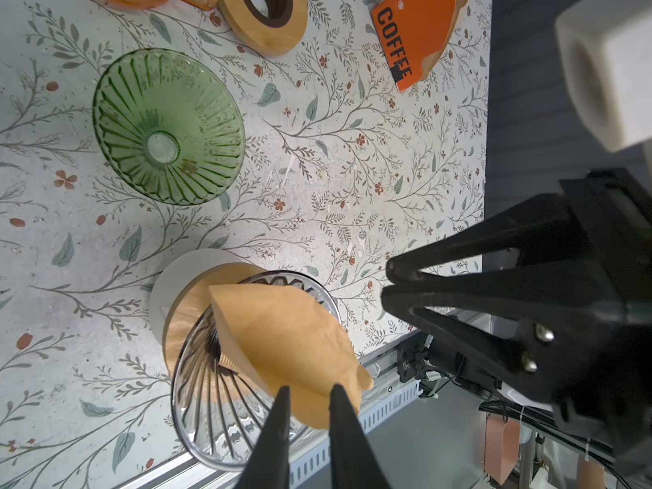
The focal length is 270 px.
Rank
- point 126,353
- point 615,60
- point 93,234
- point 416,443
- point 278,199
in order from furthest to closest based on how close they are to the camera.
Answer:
point 416,443 > point 278,199 > point 126,353 > point 93,234 > point 615,60

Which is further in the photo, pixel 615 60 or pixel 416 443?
pixel 416 443

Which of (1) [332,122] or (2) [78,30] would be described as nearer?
(2) [78,30]

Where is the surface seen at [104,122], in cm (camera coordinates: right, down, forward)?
(-13.8, -7.1, 16.2)

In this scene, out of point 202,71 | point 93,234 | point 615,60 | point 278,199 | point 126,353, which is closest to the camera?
point 615,60

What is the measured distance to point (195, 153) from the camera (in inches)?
9.35

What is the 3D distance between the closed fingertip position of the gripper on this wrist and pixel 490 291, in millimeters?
80

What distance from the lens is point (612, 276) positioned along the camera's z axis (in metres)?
0.093

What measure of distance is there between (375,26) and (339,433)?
1.554 ft

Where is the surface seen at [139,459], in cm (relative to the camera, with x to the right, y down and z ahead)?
(-18.0, 19.3, 25.3)

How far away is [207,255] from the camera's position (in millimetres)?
265

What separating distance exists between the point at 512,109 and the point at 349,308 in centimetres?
61.5

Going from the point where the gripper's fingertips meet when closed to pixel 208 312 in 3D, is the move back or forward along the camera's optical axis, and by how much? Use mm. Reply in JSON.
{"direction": "forward", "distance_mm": 48}

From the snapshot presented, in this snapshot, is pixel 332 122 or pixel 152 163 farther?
pixel 332 122

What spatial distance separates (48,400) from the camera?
20.8cm

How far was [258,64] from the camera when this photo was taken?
29.7 centimetres

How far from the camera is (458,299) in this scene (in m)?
0.120

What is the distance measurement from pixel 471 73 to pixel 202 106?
587 millimetres

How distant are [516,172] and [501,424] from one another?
627 mm

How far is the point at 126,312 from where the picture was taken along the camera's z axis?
0.237 meters

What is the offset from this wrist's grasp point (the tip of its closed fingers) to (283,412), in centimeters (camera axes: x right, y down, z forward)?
(-0.6, -0.5, -1.5)

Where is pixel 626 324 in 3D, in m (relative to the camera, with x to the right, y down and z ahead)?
(0.090, 0.023, 0.088)

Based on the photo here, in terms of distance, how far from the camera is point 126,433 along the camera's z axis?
245 millimetres

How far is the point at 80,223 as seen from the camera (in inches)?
8.35

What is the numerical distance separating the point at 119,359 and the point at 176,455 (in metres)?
0.118

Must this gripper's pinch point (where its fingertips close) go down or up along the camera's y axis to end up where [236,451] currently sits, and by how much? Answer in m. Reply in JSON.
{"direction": "down", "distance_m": 0.061}

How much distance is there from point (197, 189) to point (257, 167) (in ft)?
0.358
